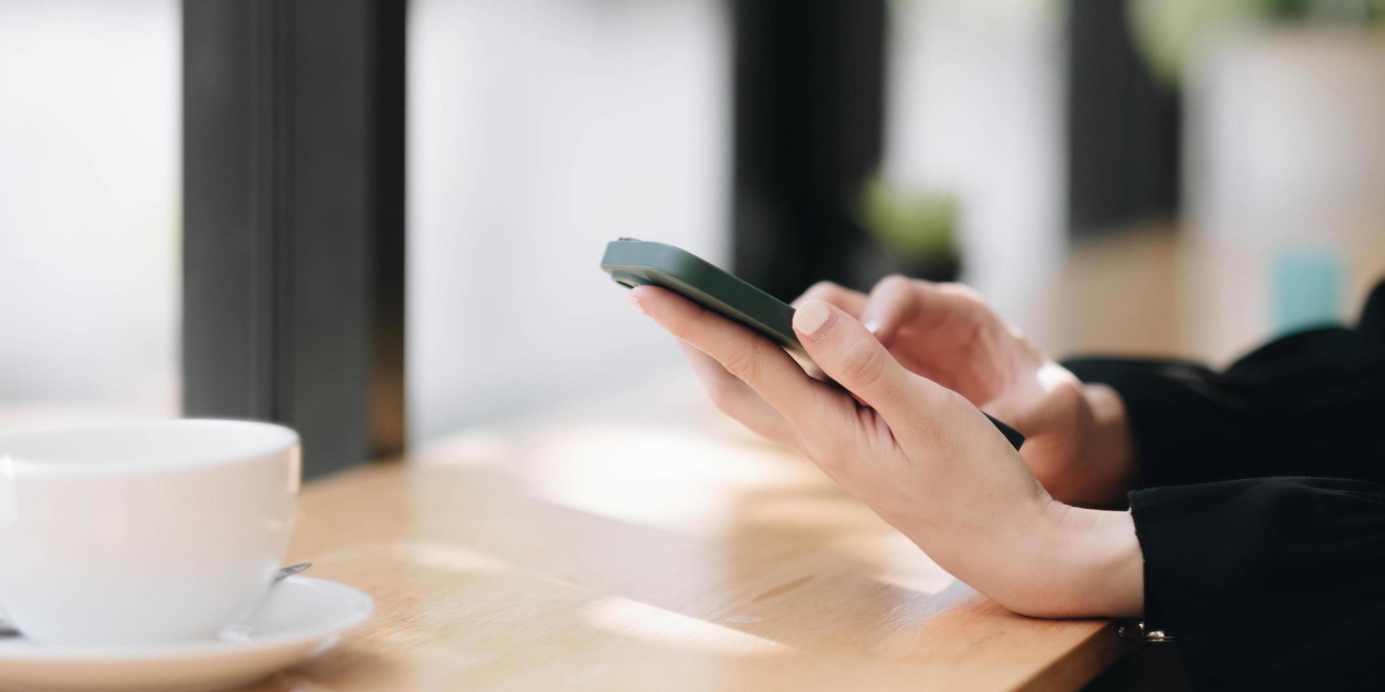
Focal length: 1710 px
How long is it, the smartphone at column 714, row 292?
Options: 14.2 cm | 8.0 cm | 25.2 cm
14.2 cm
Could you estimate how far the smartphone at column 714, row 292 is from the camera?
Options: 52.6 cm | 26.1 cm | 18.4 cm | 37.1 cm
52.6 cm
